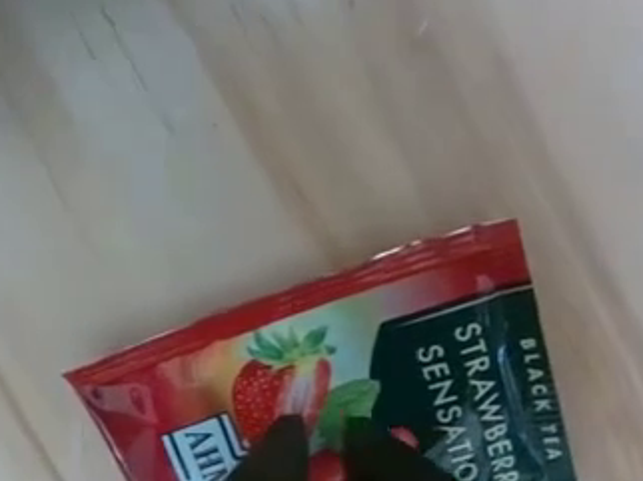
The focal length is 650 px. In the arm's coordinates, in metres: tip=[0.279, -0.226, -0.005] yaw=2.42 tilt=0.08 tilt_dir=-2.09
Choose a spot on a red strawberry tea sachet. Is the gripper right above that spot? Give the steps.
Red strawberry tea sachet: at (422, 394)
Going straight down, the gripper lands at: (324, 428)
Offset right in the picture ≈ 0.015 m
Offset up in the picture ≈ 0.008 m
Picture right, in the arm's axes = (cos(yaw), sin(yaw)) = (cos(2.42), sin(2.42)) = (-0.751, 0.661)
Picture up, in the arm's axes = (-sin(yaw), cos(yaw)) = (-0.661, -0.751)
Move = offset right · picture right + offset up · picture up = 0.015 · (-0.751, 0.661) + 0.008 · (-0.661, -0.751) = (-0.017, 0.004) m
Goal = tip + move = (0.279, -0.226) + (-0.017, 0.004) = (0.262, -0.222) m
Distance to move = √((-0.017)² + 0.004²) = 0.017 m
Lined up (within 0.02 m)? 0.017 < 0.02, so yes
